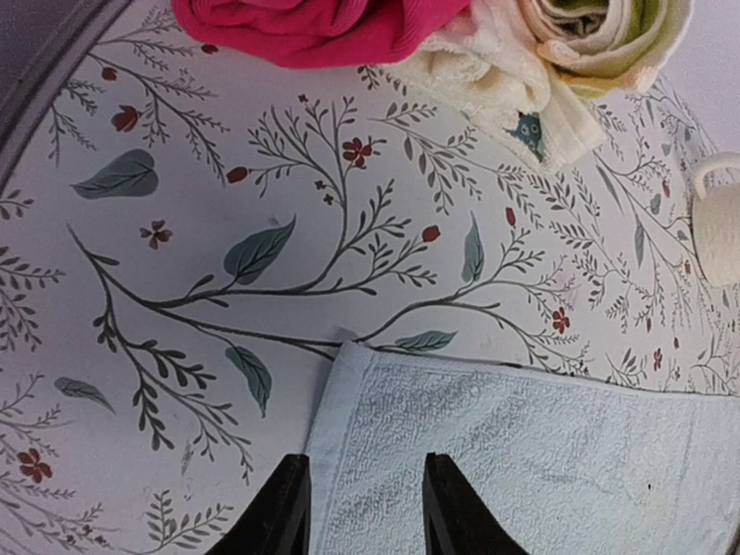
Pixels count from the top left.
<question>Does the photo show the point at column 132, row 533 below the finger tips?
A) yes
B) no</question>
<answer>A</answer>
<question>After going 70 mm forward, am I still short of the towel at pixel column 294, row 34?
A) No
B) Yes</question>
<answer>B</answer>
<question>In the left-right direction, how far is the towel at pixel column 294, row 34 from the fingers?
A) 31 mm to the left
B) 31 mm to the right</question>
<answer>A</answer>
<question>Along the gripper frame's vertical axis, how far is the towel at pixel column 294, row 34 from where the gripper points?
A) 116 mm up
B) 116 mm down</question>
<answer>A</answer>
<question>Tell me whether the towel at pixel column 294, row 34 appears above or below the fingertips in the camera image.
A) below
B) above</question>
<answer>B</answer>
